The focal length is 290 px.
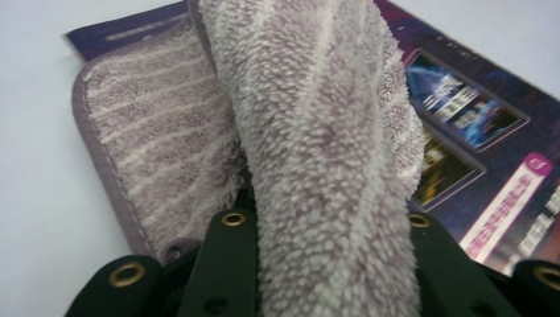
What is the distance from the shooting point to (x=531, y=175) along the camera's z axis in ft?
0.432

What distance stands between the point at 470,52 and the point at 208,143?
16.9 cm

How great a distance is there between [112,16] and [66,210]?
0.133 meters

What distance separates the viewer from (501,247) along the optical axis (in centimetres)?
11.3

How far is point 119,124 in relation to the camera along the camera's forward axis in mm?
120

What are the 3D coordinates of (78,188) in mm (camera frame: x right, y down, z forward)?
(-87, 13, 123)

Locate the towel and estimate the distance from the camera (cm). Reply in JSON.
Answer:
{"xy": [317, 164], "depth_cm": 6.4}

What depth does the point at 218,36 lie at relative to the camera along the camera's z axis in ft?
0.300

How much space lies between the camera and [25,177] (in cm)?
12.4

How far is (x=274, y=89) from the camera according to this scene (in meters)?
0.075

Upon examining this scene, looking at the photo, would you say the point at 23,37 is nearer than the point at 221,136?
No

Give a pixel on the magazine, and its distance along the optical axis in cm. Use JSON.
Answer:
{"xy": [476, 139], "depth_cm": 14.0}

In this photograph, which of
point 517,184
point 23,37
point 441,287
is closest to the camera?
point 441,287

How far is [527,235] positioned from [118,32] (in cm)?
22.1

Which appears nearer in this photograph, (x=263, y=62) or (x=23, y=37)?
(x=263, y=62)

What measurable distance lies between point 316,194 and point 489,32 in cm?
21.7

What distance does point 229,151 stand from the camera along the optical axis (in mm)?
112

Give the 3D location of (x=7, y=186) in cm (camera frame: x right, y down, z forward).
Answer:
(-11.6, 1.2, 12.1)

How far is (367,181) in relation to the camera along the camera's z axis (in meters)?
0.063
